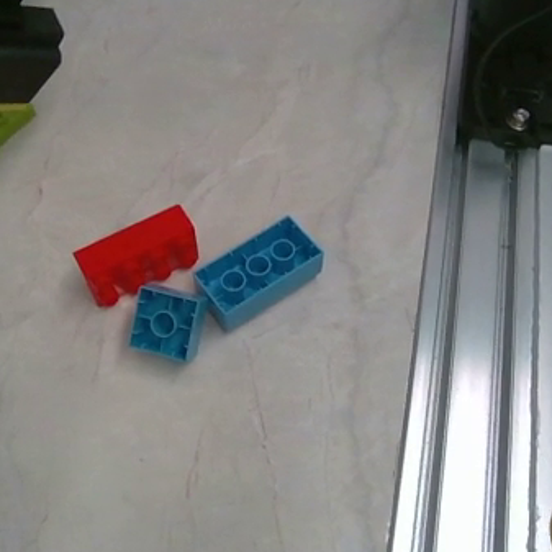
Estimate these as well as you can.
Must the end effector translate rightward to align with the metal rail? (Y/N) Y
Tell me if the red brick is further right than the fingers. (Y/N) N
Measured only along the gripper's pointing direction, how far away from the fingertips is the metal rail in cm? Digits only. 18.1
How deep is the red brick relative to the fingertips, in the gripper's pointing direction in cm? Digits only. 23.5
